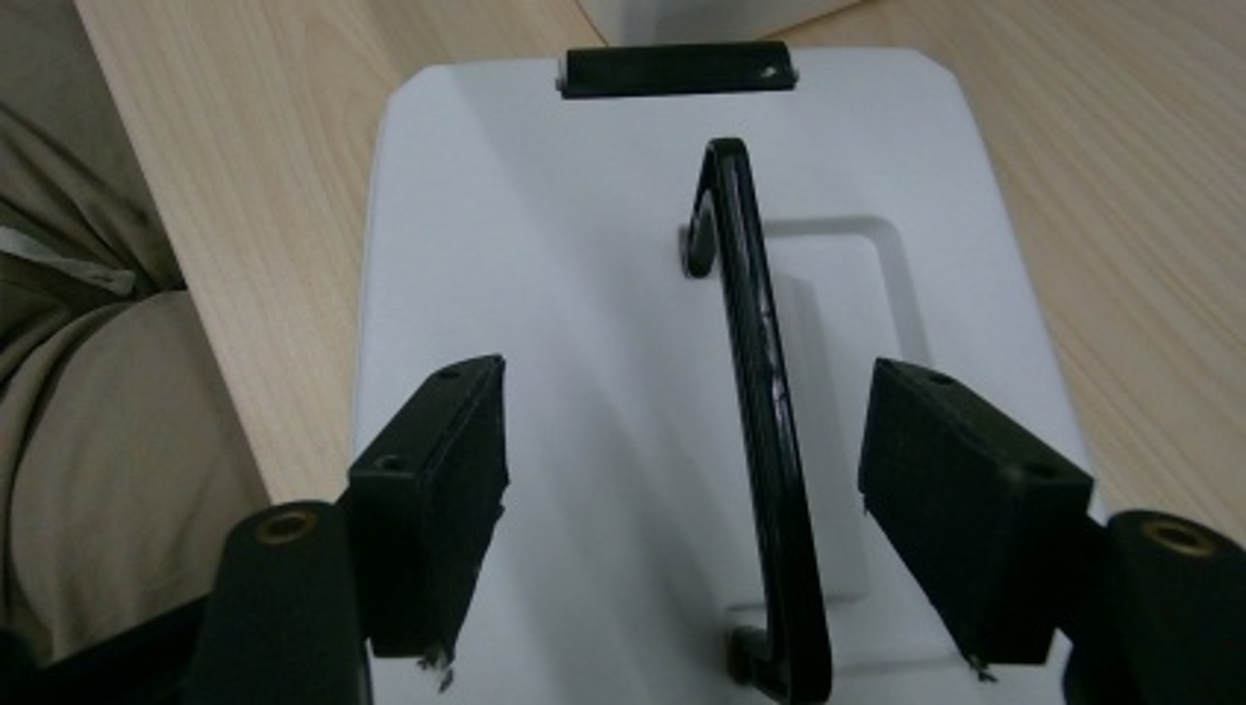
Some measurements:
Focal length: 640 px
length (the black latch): 6.8 centimetres
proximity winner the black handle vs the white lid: The black handle
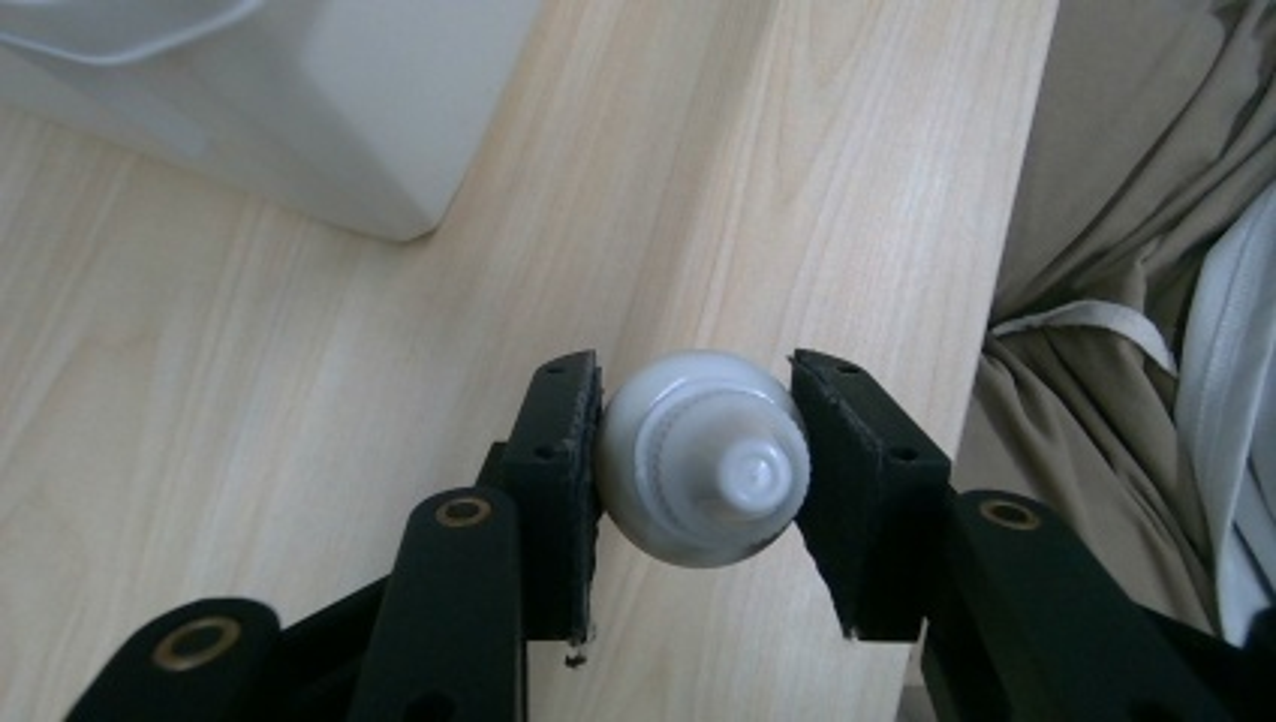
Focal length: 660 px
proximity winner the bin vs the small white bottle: The small white bottle
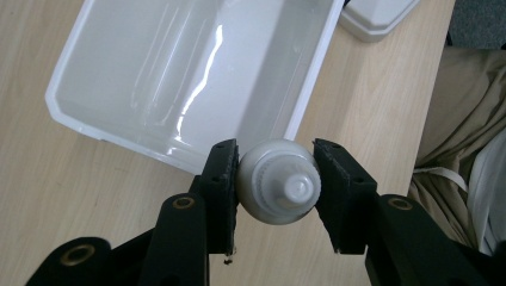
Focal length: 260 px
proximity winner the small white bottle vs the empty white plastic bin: The small white bottle
